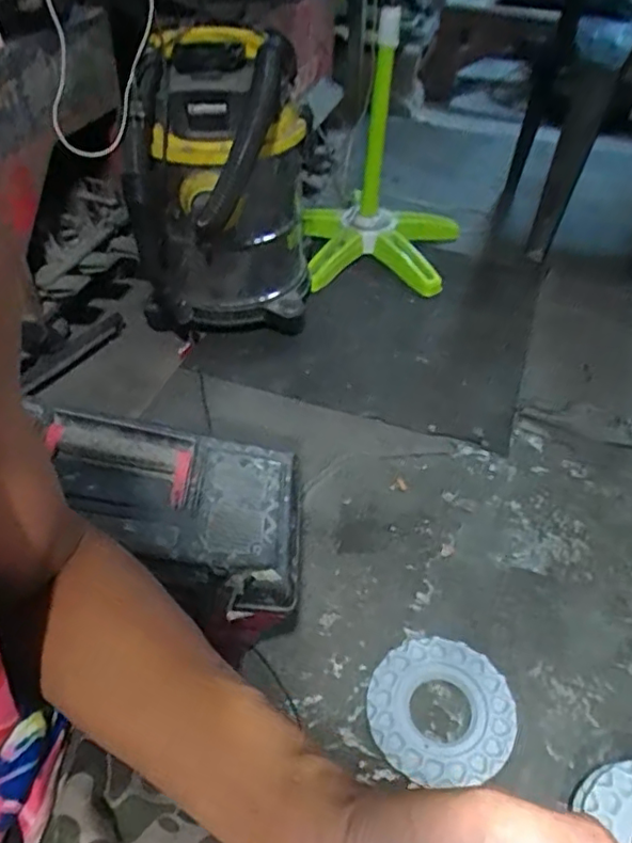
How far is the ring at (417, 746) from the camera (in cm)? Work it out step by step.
Opposite edges: (435, 636), (435, 788)
Real size ≈ 17.9 cm
Size in pixels = 788 − 636 = 152 px
Focal length ≈ 620 px
Depth = focal length × real size / size in pixels = 620 × 17.9 / 152 = 73.0 cm
